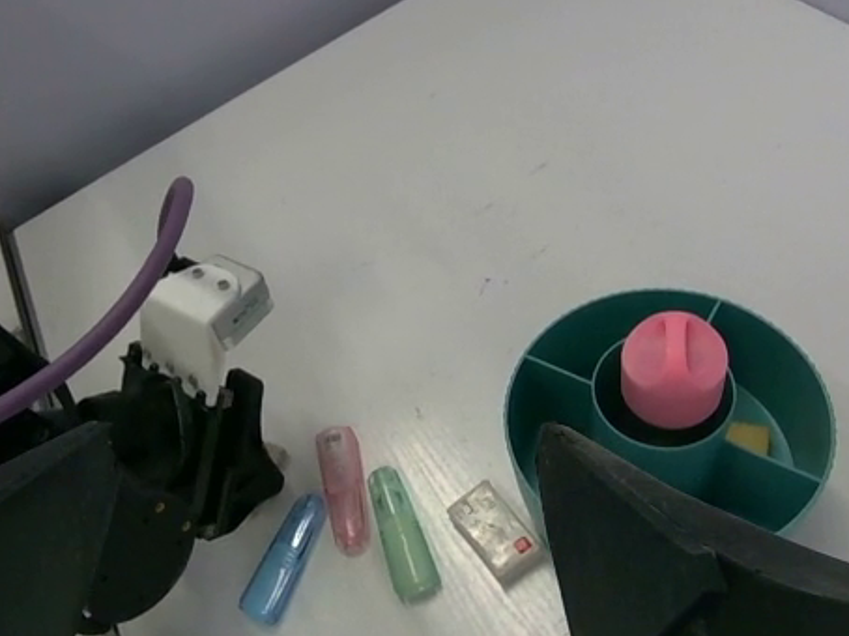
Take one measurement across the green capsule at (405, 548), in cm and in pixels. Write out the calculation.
True span ≈ 8.6 cm
Endpoints: (378, 467), (422, 599)
Span in pixels = sqrt((422 - 378)^2 + (599 - 467)^2) = 139 px
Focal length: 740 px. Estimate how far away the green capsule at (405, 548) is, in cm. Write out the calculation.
Depth = focal length * true span / span in pixels = 740 * 8.6 / 139 = 45.8 cm
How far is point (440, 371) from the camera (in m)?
0.509
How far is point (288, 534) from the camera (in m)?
0.463
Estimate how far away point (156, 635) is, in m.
0.465
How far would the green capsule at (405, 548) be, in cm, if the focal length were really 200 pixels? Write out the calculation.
Depth = focal length * true span / span in pixels = 200 * 8.6 / 139 = 12.4 cm
